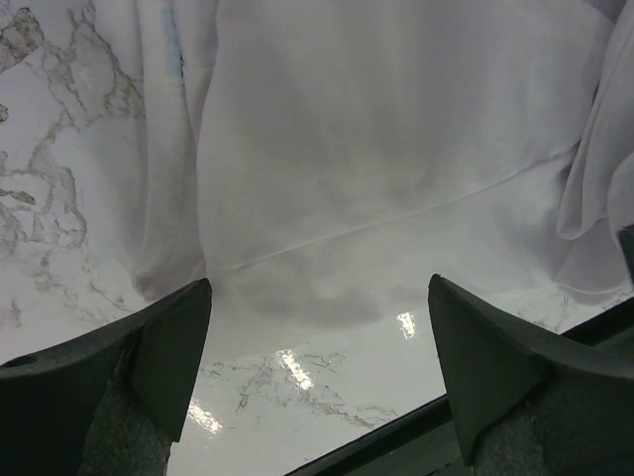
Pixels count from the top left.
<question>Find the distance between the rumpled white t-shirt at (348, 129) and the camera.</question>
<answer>16.2 centimetres</answer>
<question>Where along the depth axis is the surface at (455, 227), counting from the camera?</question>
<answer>20.2 centimetres</answer>
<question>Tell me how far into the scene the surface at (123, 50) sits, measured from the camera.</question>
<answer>12.6 centimetres</answer>
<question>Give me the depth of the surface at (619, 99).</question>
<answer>17.9 centimetres</answer>
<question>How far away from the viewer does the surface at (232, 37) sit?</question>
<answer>13.2 centimetres</answer>
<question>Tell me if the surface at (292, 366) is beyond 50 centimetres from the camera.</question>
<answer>no</answer>
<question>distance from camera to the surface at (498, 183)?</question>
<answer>19.6 centimetres</answer>
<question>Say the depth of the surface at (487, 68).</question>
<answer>16.7 centimetres</answer>
